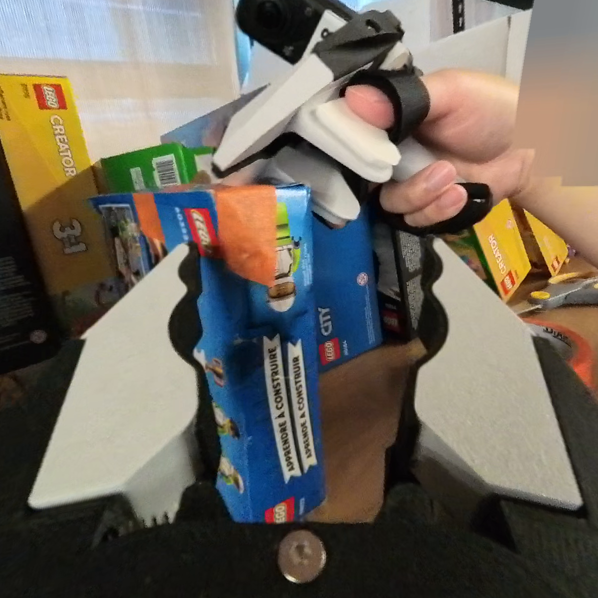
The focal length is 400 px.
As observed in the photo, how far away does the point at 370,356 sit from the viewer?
347 millimetres

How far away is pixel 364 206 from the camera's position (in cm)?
32.2

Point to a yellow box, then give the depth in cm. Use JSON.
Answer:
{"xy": [62, 159], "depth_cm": 34.6}

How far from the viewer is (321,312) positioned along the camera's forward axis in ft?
1.056

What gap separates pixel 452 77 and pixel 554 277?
333 millimetres

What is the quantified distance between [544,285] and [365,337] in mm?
241

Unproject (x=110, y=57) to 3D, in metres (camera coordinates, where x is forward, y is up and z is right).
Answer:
(0.605, 0.371, -0.286)

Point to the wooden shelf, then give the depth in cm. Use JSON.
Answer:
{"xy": [358, 419], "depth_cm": 26.9}

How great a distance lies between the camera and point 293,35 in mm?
239

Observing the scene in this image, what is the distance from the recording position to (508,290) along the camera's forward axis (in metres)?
0.406

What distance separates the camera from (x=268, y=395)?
164 mm

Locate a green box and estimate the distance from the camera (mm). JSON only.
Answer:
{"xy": [145, 164], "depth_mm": 272}

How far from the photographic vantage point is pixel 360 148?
0.158 metres

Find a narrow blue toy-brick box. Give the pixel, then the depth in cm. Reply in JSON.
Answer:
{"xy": [265, 367], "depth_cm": 16.0}

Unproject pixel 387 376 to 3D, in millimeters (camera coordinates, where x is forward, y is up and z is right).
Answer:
(314, -58, 70)

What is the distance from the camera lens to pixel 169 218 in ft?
0.540

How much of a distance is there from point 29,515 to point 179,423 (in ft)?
0.076
